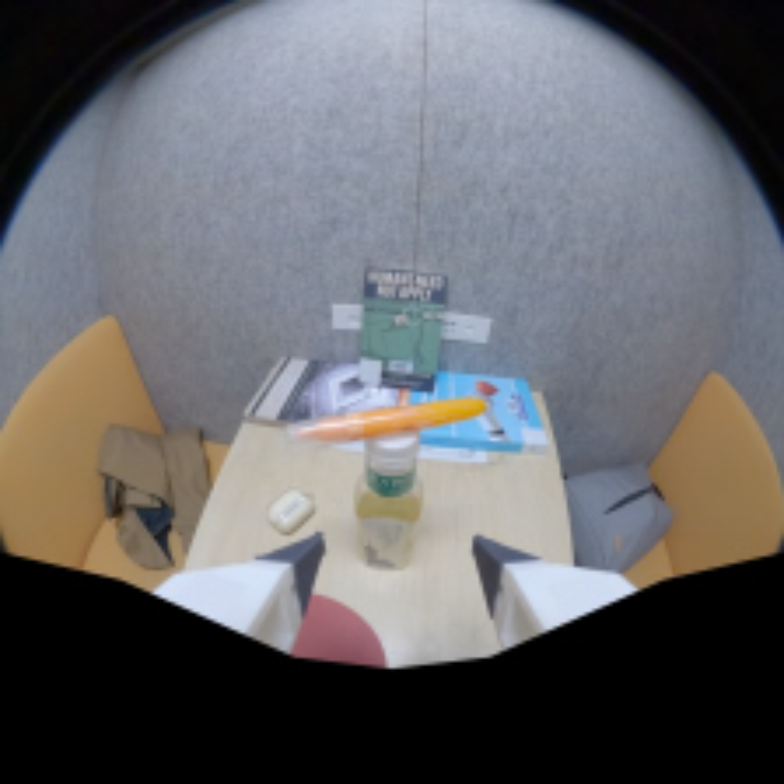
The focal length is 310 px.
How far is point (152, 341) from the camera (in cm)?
64.7
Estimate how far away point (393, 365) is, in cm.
54.4
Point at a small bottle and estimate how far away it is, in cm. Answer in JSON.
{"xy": [386, 498], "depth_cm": 23.6}
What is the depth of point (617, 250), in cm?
40.4
